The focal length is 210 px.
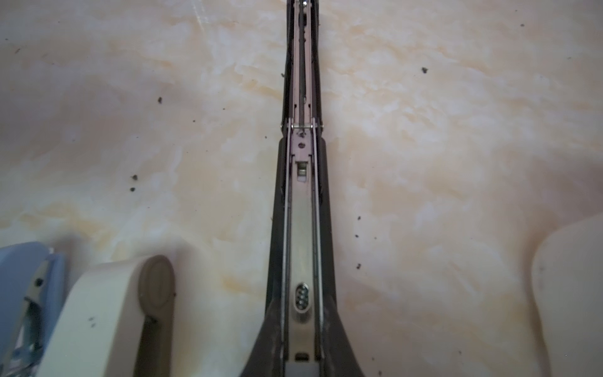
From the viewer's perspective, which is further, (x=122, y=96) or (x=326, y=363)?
(x=122, y=96)

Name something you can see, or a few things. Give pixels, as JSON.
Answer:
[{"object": "small blue stapler", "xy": [23, 277]}]

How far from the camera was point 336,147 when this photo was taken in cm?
15.0

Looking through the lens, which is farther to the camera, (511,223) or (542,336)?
(511,223)

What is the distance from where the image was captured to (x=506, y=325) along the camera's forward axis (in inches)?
4.26

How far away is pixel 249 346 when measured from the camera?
0.334ft

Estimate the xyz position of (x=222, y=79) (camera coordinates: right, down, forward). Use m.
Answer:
(-0.064, -0.084, 0.175)

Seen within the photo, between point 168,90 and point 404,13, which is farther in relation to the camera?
point 404,13

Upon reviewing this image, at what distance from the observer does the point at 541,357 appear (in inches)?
4.05

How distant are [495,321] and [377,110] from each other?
0.140 metres

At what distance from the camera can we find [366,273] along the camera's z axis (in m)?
0.117

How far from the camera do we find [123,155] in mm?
144

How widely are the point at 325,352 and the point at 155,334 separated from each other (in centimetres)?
8.1

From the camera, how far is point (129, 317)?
82 millimetres

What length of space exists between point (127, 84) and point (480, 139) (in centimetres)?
27.8

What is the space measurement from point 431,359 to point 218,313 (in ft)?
0.349

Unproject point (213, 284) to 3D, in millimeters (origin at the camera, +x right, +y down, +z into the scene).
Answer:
(-46, 48, 113)

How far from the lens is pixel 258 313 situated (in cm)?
10.8
